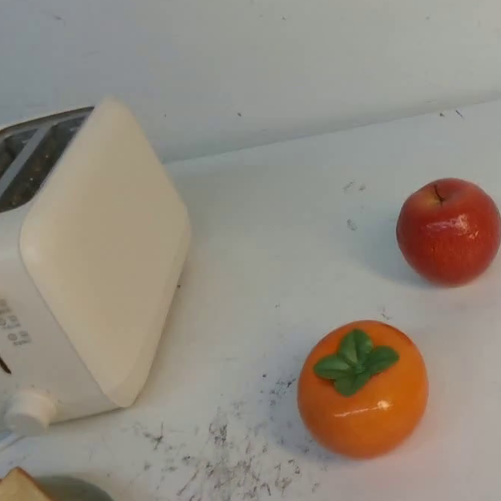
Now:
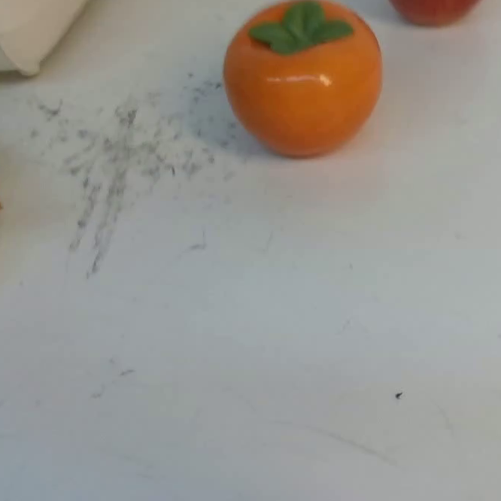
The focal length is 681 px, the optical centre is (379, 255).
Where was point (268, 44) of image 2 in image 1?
[332, 382]
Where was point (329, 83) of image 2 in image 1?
[386, 406]
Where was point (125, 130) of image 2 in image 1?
[221, 450]
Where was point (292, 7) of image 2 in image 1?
[344, 337]
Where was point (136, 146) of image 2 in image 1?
[233, 466]
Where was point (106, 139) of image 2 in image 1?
[207, 463]
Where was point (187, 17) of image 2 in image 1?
[248, 311]
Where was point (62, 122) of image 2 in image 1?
[167, 450]
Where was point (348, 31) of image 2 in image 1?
[395, 357]
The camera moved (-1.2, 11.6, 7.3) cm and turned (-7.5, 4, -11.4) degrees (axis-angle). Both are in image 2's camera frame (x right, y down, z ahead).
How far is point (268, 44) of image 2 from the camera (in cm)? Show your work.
Match in image 1: (332, 382)
Lens distortion: small
With the camera's turn undone = (332, 382) rotated by (7.5, -4, 11.4) degrees = (270, 276)
Disparity in y = 276 - 44 = 232 px
Pixels from centre = 276 - 255 = 21 px
Depth = (focal length · move down - pixels from centre · move ahead) / disparity = (681 · 11.6 - 21 · 7.3) / 232 = (7899.6 - 153.3) / 232 = 7746.3 / 232 = 33.4 cm
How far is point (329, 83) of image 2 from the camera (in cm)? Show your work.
Match in image 1: (386, 406)
Lens distortion: small
With the camera's turn undone = (386, 406) rotated by (7.5, -4, 11.4) degrees = (318, 309)
Disparity in y = 309 - 83 = 226 px
Pixels from centre = 309 - 255 = 54 px
Depth = (focal length · move down - pixels from centre · move ahead) / disparity = (681 · 11.6 - 54 · 7.3) / 226 = (7899.6 - 394.2) / 226 = 7505.4 / 226 = 33.2 cm
